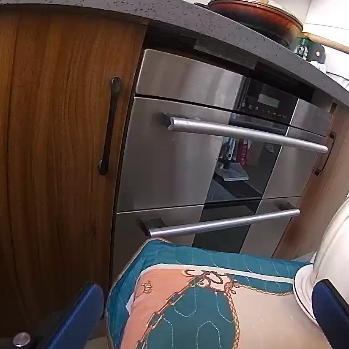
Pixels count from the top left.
Query: depth of the steel oven at column 221, row 172
(A) 26.9 cm
(B) 55.8 cm
(C) 13.0 cm
(D) 115.7 cm
Result: B
Query: What distance is there between the steel oven at column 221, row 172 and the spot at pixel column 21, row 218?
(A) 16.7 cm
(B) 40.8 cm
(C) 10.7 cm
(D) 26.1 cm
Result: B
Query: Check if the spot at pixel column 156, row 254 is closer to camera than the spot at pixel column 50, row 296.
(A) Yes
(B) No
Result: A
Query: Which is farther from the spot the photo was taken from, the spot at pixel column 194, row 109 or the spot at pixel column 322, row 300?
(A) the spot at pixel column 322, row 300
(B) the spot at pixel column 194, row 109
Result: B
Query: What's the range from the camera to the spot at pixel column 271, row 182?
(A) 66.4 cm
(B) 104.9 cm
Result: A
Query: How much distance separates the camera from the spot at pixel column 21, row 218?
(A) 18.3 cm
(B) 77.0 cm
(C) 37.5 cm
(D) 8.9 cm
Result: C
Query: what depth is the spot at pixel column 190, row 76 at
(A) 14.6 cm
(B) 24.8 cm
(C) 42.0 cm
(D) 8.6 cm
Result: C
